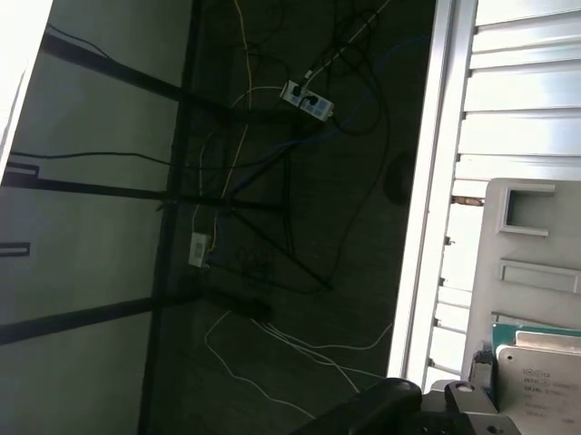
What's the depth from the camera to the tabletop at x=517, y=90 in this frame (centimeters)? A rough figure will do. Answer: Estimated at 25 centimeters.
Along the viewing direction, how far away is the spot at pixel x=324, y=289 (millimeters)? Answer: Roughly 1014 millimeters from the viewpoint.
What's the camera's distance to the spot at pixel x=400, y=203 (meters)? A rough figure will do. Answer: 0.92 meters from the camera.
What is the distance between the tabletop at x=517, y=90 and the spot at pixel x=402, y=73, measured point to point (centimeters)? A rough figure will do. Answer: ~77 centimeters
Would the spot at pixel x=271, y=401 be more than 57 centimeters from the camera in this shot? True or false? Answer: True.
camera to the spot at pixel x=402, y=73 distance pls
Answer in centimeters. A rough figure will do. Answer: Close to 94 centimeters.
